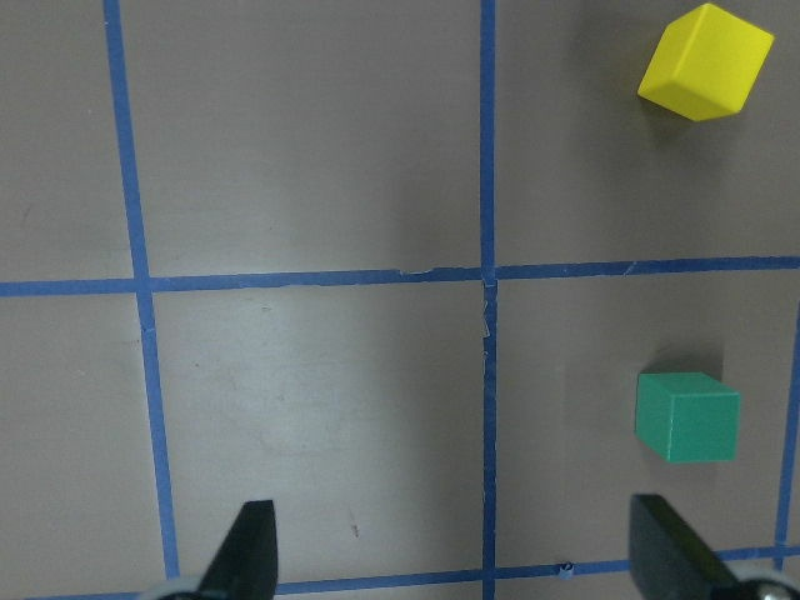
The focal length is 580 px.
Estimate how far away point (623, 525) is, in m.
0.459
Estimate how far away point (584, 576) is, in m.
0.465
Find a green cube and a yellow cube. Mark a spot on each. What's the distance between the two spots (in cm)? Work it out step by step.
Green cube: pixel (686, 415), depth ≈ 39.1 cm
Yellow cube: pixel (706, 61), depth ≈ 35.0 cm
Gap across the image ≈ 22.2 cm
Depth gap = 39.1 − 35.0 = 4.1 cm
Straight-line distance = √(gap across the image² + depth gap²) = √(22.2² + 4.1²) = 22.6 cm
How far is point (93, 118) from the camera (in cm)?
37.8
